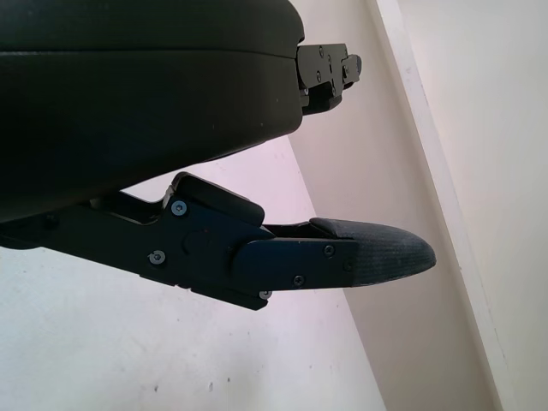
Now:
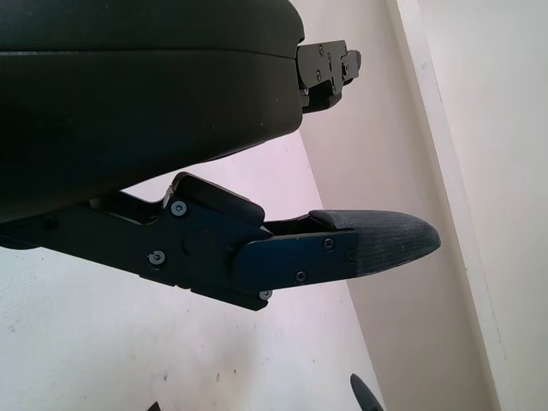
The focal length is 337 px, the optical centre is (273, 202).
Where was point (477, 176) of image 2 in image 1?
[468, 176]
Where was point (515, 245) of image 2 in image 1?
[509, 243]
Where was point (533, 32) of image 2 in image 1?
[514, 34]
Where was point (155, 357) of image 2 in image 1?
[145, 368]
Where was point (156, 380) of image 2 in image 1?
[146, 391]
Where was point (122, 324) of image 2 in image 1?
[111, 335]
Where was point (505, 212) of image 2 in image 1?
[497, 211]
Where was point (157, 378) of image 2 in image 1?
[147, 390]
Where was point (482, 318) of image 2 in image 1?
[479, 318]
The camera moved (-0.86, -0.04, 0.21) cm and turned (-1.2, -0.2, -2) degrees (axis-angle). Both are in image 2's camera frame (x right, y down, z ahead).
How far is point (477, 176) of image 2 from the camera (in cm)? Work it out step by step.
Same point in image 1: (468, 176)
Lens distortion: small
Corrected for the turn = (468, 176) rotated by (1.2, 0.2, 2) degrees = (471, 176)
Shift in x = 471 - 477 = -6 px, too small to triangulate
Estimated depth ≈ 49.2 cm
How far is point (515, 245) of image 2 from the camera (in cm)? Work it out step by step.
Same point in image 1: (509, 243)
Lens distortion: small
Corrected for the turn = (509, 243) rotated by (1.2, 0.2, 2) degrees = (509, 244)
Shift in x = 509 - 515 = -6 px, too small to triangulate
Estimated depth ≈ 49.5 cm
